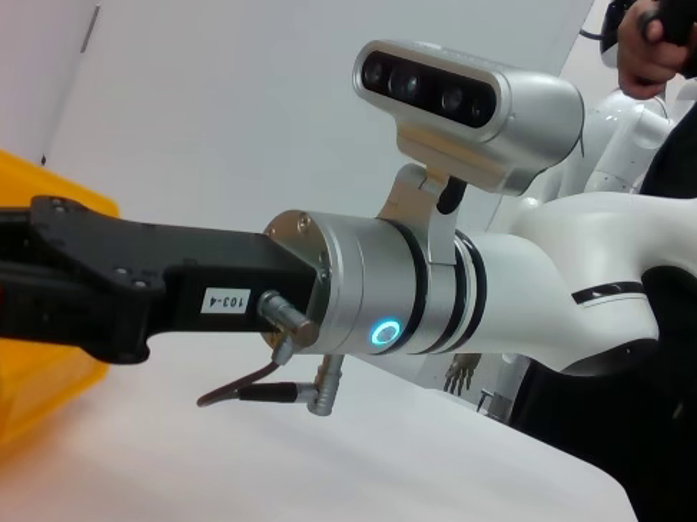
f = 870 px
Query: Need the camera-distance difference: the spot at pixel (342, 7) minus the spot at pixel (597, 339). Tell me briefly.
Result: The spot at pixel (342, 7) sits 341 mm further back.
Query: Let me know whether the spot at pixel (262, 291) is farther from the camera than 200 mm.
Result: Yes.
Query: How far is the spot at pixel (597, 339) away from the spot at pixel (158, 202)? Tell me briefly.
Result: Roughly 497 mm.
